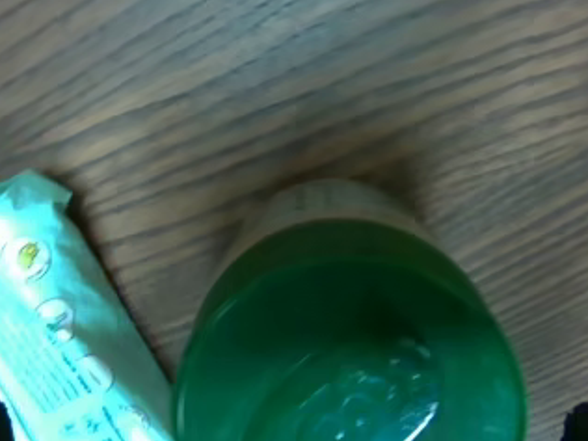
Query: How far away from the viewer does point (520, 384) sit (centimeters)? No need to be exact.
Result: 11
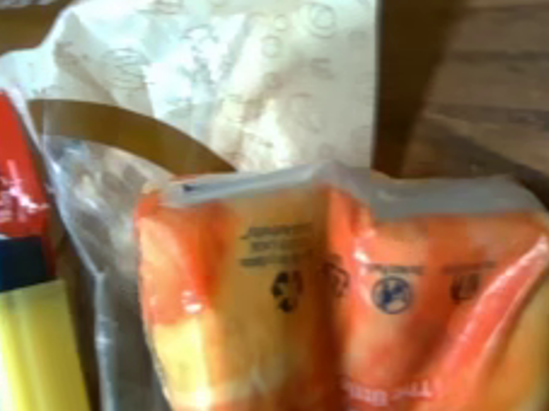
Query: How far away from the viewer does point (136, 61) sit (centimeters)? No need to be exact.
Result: 11
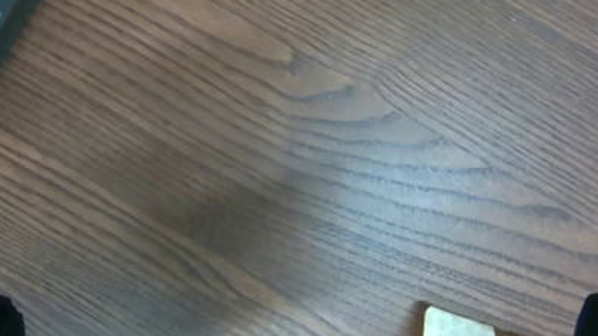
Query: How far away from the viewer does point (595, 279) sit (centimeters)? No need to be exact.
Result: 30
